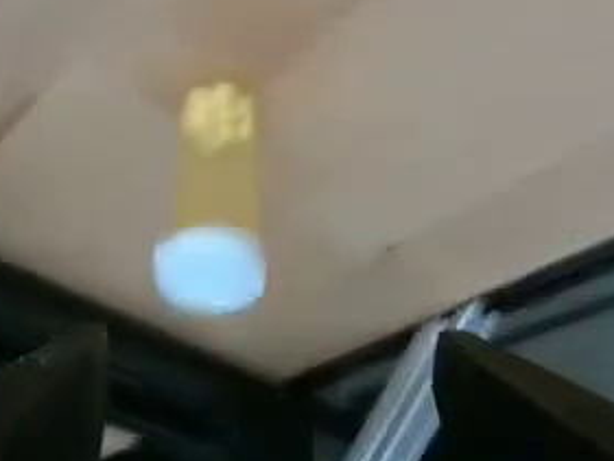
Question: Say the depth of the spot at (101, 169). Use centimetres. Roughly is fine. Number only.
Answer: 23

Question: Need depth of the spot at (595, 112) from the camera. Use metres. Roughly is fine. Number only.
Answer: 0.22

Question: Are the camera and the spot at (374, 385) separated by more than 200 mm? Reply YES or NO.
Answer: YES.

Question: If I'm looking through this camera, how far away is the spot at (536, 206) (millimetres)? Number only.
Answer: 258

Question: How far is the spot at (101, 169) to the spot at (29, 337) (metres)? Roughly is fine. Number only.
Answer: 0.09

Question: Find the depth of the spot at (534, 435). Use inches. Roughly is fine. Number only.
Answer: 3

